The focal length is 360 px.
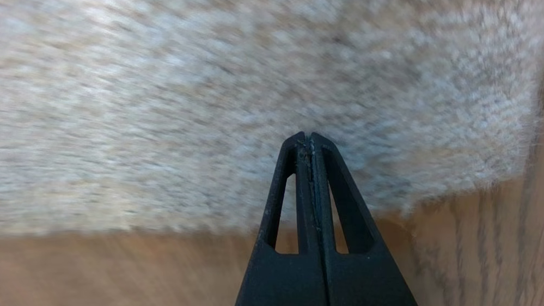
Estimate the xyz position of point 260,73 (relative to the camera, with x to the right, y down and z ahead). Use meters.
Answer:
(-0.005, -0.033, 0.147)

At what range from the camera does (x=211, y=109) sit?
15.6cm

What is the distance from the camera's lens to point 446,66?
141 millimetres

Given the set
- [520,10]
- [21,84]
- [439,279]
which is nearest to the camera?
[520,10]

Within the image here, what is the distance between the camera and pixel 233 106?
0.508 feet

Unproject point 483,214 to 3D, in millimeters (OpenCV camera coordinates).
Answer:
(121, 35, 197)

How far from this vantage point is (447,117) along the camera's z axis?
153 millimetres

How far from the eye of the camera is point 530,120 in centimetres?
15.6

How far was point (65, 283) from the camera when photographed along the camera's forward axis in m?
0.241

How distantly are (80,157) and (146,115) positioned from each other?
0.140 feet

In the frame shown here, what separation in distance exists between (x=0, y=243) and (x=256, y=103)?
189 millimetres

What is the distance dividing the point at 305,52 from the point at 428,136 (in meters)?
0.068

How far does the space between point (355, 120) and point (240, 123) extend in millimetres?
51

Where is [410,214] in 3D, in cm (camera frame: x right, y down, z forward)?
(7.7, 3.4, 19.2)

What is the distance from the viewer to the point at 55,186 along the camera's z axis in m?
0.180

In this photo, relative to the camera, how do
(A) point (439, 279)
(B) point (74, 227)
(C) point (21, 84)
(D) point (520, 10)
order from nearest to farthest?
(D) point (520, 10) → (C) point (21, 84) → (B) point (74, 227) → (A) point (439, 279)

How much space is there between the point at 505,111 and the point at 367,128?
59mm

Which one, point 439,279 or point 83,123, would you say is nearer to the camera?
point 83,123

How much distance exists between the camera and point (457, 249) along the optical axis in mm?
215

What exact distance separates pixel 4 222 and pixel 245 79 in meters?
0.162

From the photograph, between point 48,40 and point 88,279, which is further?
point 88,279

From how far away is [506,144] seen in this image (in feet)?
0.526
